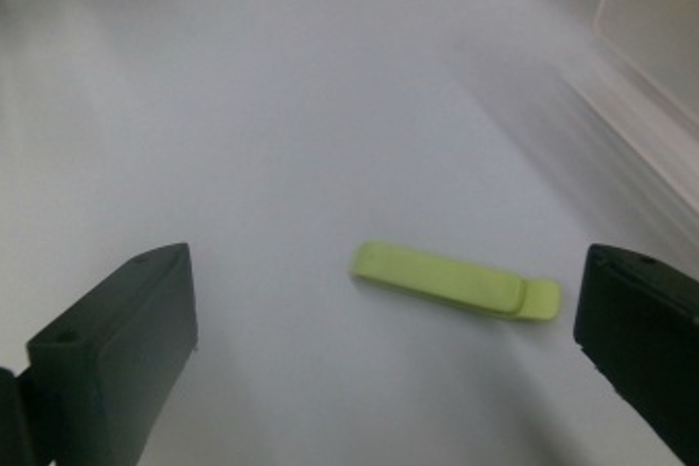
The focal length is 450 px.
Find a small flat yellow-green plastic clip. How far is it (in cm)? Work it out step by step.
Pixel: (456, 279)
Opposite edges: (354, 258), (559, 305)
Size in the image = sqrt((559 - 354)^2 + (305 - 258)^2) = 210 px
Actual size: about 6.6 cm
Distance = focal length * actual size / size in the image = 450 * 6.6 / 210 = 14.1 cm
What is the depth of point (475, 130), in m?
0.18
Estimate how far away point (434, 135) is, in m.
0.18
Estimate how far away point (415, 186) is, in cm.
17.3
